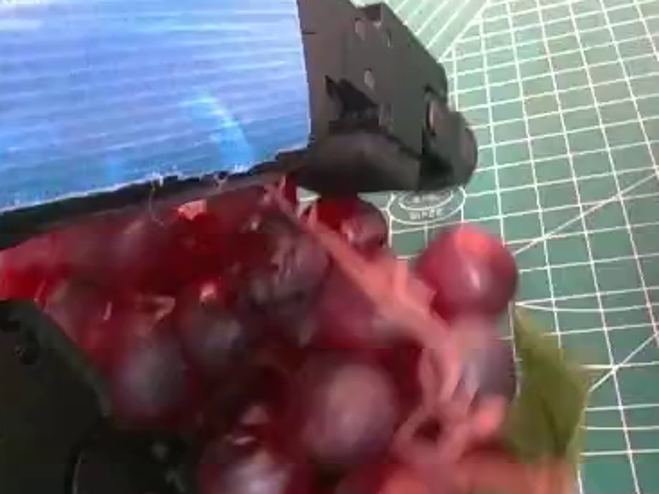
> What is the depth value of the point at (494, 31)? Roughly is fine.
Roughly 26 cm
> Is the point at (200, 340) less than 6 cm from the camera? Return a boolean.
False
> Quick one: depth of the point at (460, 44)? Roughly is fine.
Roughly 26 cm
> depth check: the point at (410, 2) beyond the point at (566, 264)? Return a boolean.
True
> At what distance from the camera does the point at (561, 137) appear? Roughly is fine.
Roughly 21 cm
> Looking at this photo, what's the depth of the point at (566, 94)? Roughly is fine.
Roughly 22 cm
